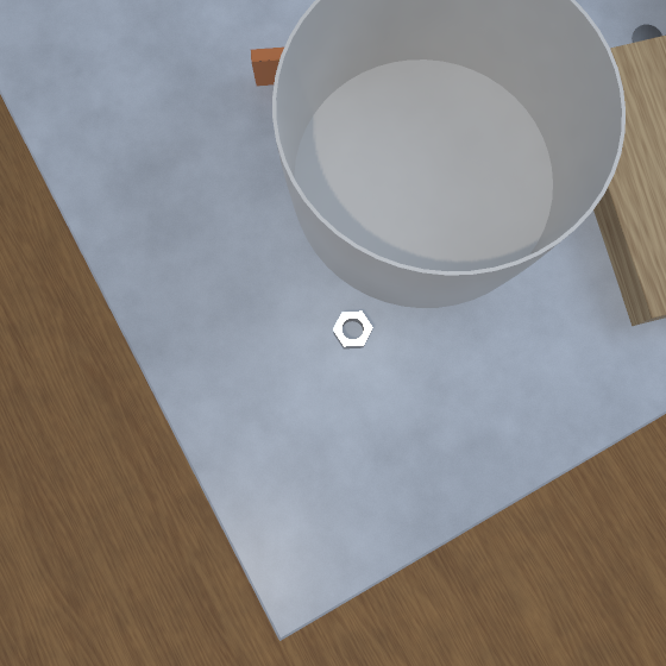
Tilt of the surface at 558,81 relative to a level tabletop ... 87°
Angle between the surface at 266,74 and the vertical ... 0°
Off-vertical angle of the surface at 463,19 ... 3°
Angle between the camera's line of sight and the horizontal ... 80°
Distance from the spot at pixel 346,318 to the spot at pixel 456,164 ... 15 cm
